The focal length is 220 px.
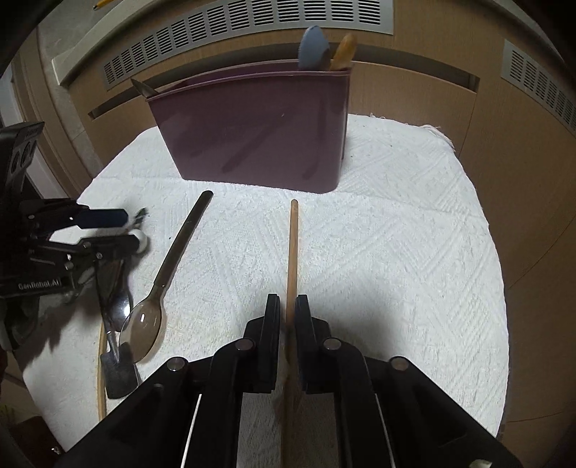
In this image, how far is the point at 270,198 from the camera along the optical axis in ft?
0.623

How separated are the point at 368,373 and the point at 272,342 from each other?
40mm

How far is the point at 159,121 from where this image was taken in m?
0.165

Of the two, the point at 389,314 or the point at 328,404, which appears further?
the point at 389,314

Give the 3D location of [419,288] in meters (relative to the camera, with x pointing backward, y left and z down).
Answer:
(-0.126, -0.088, 0.029)

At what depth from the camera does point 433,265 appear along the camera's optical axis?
0.134 m

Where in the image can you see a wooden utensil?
(344, 52)

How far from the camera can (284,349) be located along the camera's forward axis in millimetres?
115

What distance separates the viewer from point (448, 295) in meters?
0.119

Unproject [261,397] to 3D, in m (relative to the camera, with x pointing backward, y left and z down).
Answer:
(-0.099, 0.014, 0.084)

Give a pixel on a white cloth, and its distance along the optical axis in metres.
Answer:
[396,234], 0.154 metres

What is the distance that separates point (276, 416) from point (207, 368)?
0.058m

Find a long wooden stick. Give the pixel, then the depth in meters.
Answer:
(292, 252), 0.154 meters

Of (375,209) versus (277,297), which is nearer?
(277,297)

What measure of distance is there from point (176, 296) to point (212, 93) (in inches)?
5.98

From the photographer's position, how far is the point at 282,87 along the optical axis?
12.0 cm

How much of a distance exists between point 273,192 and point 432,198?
150 mm

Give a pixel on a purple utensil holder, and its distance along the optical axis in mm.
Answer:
[259, 133], 155 mm

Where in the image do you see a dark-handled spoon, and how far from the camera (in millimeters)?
[169,266], 154 millimeters

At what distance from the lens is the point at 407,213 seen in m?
0.165

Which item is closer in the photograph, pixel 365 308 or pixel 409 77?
pixel 365 308

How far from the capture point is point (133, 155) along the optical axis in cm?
30.6
